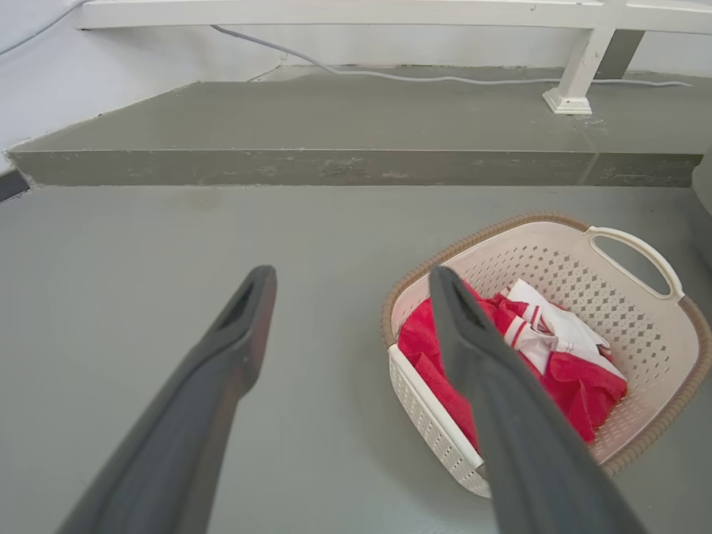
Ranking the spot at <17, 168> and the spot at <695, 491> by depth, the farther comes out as the spot at <17, 168>.
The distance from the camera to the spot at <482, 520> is 38.4 cm.
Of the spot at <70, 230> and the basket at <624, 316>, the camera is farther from the spot at <70, 230>.
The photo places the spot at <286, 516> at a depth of 38.1 cm.
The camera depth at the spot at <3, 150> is 60.9 cm.
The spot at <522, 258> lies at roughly 48.7 cm from the camera.
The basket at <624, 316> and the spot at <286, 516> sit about 41.8 cm from each other.
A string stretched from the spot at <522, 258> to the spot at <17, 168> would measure 83.9 cm.
